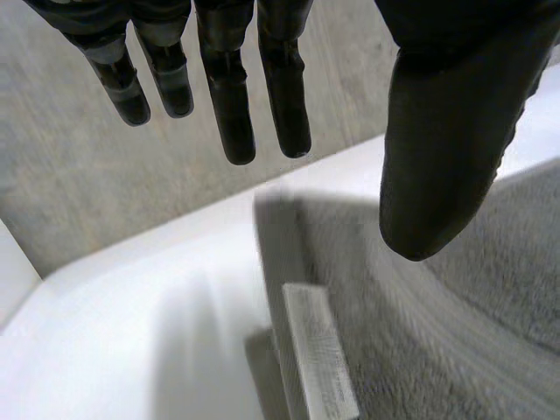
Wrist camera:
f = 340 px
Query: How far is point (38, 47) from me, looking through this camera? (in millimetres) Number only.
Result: 465
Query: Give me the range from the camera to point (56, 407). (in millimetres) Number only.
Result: 277
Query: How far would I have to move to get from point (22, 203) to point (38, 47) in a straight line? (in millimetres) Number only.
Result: 222
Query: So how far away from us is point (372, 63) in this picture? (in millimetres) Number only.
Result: 616
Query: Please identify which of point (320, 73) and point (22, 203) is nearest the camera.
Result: point (22, 203)
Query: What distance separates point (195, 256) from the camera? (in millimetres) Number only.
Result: 432
